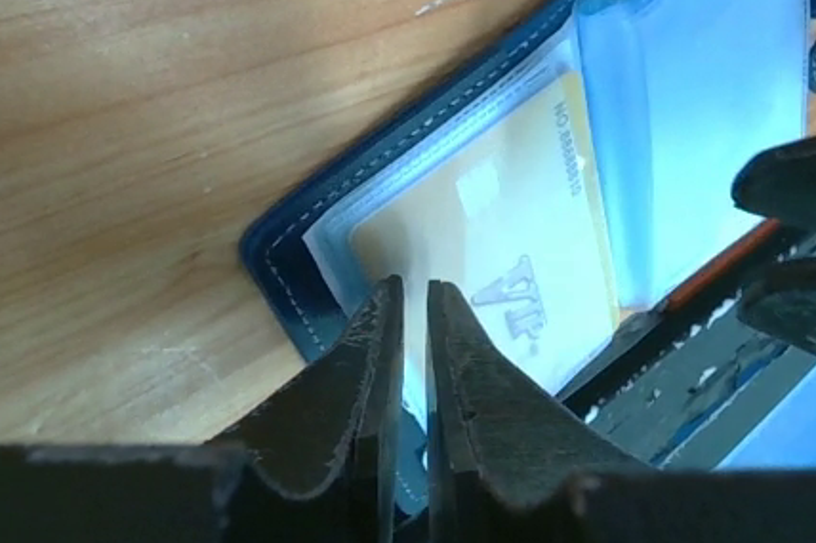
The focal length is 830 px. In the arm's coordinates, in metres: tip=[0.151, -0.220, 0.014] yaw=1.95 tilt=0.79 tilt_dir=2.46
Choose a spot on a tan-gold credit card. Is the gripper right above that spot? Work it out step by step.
Tan-gold credit card: at (492, 229)
Going straight down, the gripper lands at: (377, 271)
Error right in the image ≈ 0.022 m
Error up in the image ≈ 0.004 m
Image right, in the arm's axes = (cos(yaw), sin(yaw)) = (cos(1.95), sin(1.95)) = (-0.370, 0.929)
Image up, in the arm's axes = (-sin(yaw), cos(yaw)) = (-0.929, -0.370)
Move = error right × image right + error up × image up = 0.022 × (-0.370, 0.929) + 0.004 × (-0.929, -0.370) = (-0.012, 0.019) m
Goal = tip + move = (0.151, -0.220) + (-0.012, 0.019) = (0.139, -0.201) m
Length of the move = √((-0.012)² + 0.019²) = 0.022 m
Lined up (within 0.02 m)? 0.022 ≥ 0.02, so no
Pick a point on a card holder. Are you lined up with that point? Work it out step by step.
Card holder: at (588, 134)
Going straight down, the gripper lands at: (377, 271)
Error right in the image ≈ 0.047 m
Error up in the image ≈ 0.018 m
Image right, in the arm's axes = (cos(yaw), sin(yaw)) = (cos(1.95), sin(1.95)) = (-0.370, 0.929)
Image up, in the arm's axes = (-sin(yaw), cos(yaw)) = (-0.929, -0.370)
Move = error right × image right + error up × image up = 0.047 × (-0.370, 0.929) + 0.018 × (-0.929, -0.370) = (-0.034, 0.037) m
Goal = tip + move = (0.151, -0.220) + (-0.034, 0.037) = (0.117, -0.183) m
Length of the move = √((-0.034)² + 0.037²) = 0.050 m
Lined up (within 0.02 m)? 0.050 ≥ 0.02, so no
